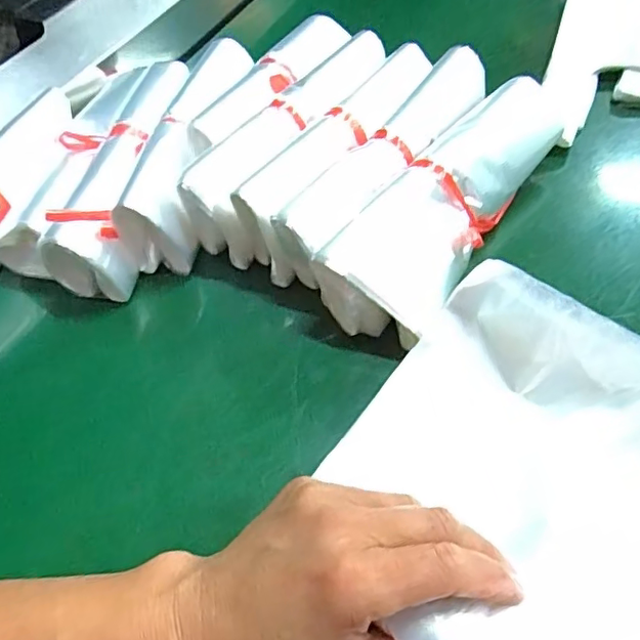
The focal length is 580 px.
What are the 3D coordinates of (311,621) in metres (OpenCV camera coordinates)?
(-0.003, 0.108, 0.207)

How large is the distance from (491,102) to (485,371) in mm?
194

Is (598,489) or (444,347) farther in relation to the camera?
(444,347)

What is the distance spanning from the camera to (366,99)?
1.374 feet

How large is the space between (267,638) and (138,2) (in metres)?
0.544

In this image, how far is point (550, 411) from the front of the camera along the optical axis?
0.291 m

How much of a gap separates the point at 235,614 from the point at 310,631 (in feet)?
0.103

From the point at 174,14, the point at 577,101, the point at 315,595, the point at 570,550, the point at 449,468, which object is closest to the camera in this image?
the point at 315,595

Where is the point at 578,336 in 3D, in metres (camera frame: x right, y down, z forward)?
(0.123, 0.008, 0.280)

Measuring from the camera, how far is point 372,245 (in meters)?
0.331

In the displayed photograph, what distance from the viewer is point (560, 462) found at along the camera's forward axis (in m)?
0.280

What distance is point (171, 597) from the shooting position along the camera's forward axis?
23.3 cm

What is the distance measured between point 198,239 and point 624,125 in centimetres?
33.5

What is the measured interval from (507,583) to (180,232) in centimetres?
28.5

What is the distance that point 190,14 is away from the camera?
573 millimetres

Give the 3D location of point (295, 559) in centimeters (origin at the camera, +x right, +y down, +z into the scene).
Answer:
(-0.9, 9.0, 21.7)

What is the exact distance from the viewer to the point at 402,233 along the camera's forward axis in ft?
1.105

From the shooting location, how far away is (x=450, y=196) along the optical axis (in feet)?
1.170

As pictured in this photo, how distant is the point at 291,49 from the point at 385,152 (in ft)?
0.523

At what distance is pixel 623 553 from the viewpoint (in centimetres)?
25.6

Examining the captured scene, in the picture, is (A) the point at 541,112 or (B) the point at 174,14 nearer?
(A) the point at 541,112

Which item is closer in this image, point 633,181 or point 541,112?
point 541,112

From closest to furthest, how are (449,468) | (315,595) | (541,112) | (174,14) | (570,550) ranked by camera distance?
(315,595), (570,550), (449,468), (541,112), (174,14)
